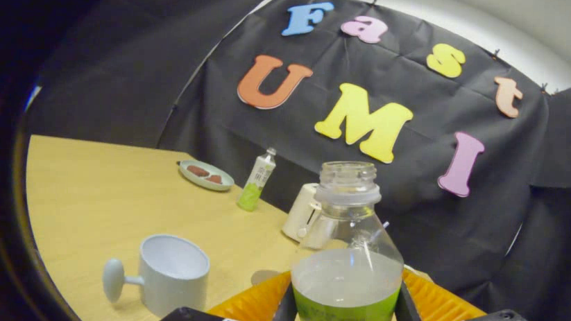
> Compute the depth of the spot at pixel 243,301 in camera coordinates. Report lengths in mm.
Roughly 90 millimeters.
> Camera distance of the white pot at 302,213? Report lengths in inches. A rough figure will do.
Its depth is about 21 inches.
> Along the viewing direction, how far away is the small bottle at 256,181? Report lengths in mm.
Around 634 millimeters.
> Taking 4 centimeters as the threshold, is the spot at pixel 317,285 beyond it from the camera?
Yes.
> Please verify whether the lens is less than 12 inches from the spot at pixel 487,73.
No.
